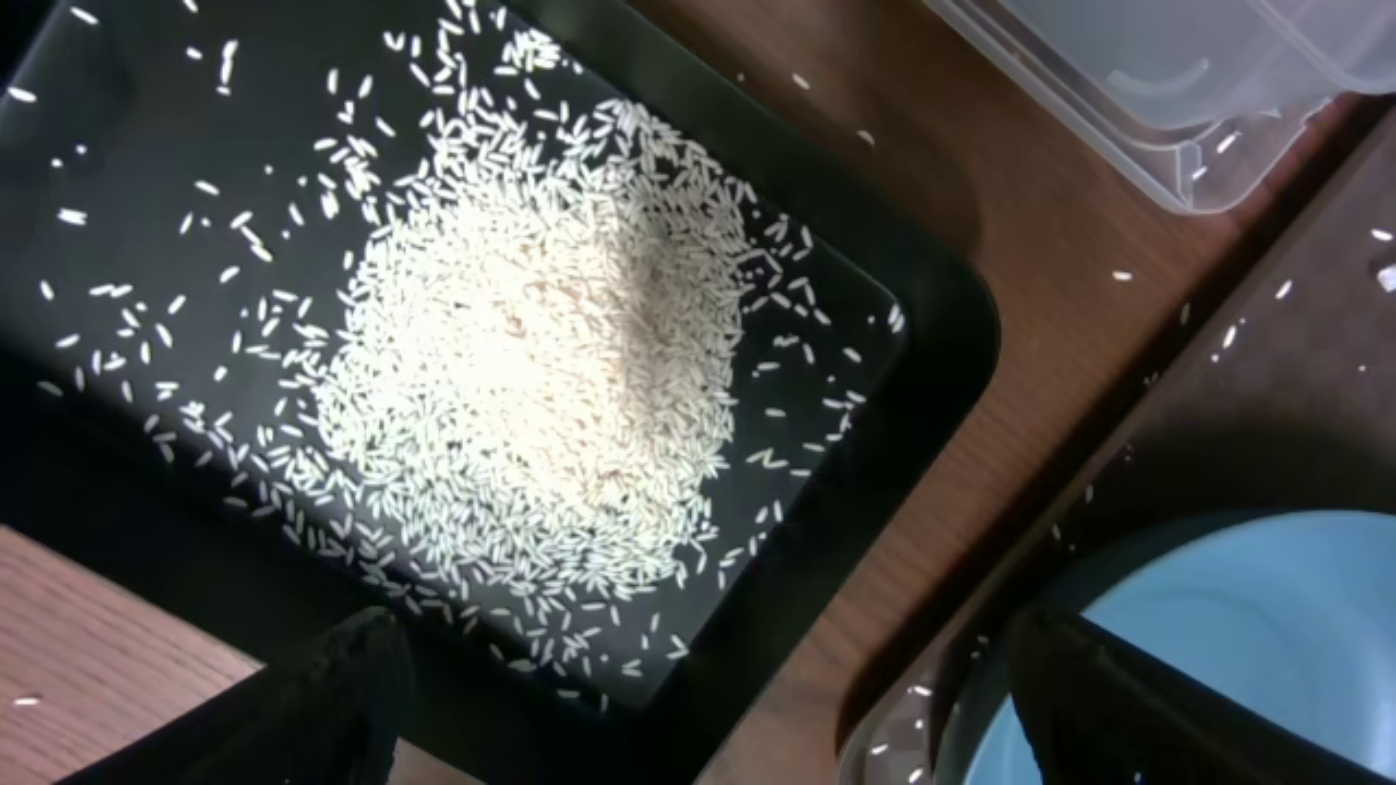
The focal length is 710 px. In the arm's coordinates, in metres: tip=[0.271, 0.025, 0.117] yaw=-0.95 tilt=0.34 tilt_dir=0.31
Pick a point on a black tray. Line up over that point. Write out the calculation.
Black tray: pixel (123, 511)
Going straight down, the gripper lands at: (656, 451)
Error right in the picture ≈ -0.146 m
Error up in the picture ≈ -0.012 m
Picture right, in the arm's axes = (cos(yaw), sin(yaw)) = (cos(-0.95), sin(-0.95)) = (0.582, -0.813)
Picture up, in the arm's axes = (-sin(yaw), cos(yaw)) = (0.813, 0.582)
Move = error right × picture right + error up × picture up = -0.146 × (0.582, -0.813) + (-0.012) × (0.813, 0.582) = (-0.095, 0.112) m
New position = tip + move = (0.271, 0.025) + (-0.095, 0.112) = (0.176, 0.137) m
Distance to move = √((-0.095)² + 0.112²) = 0.147 m
Lined up to begin with (within 0.02 m)? 0.147 ≥ 0.02, so no
